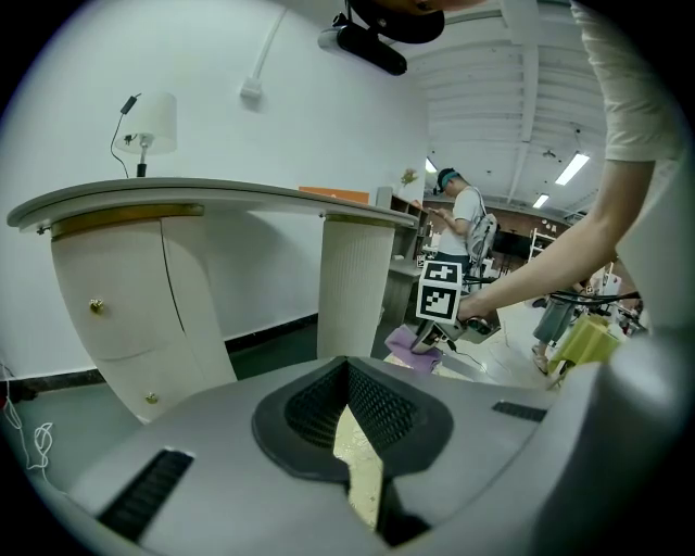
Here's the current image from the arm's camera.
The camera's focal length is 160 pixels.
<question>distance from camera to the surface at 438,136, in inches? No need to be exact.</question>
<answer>about 85 inches</answer>
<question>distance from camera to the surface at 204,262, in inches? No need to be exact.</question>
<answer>about 13 inches</answer>
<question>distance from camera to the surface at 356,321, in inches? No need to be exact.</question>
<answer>about 25 inches</answer>
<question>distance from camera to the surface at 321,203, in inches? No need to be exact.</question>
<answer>about 13 inches</answer>
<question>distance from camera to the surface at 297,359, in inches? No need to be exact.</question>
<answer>about 33 inches</answer>
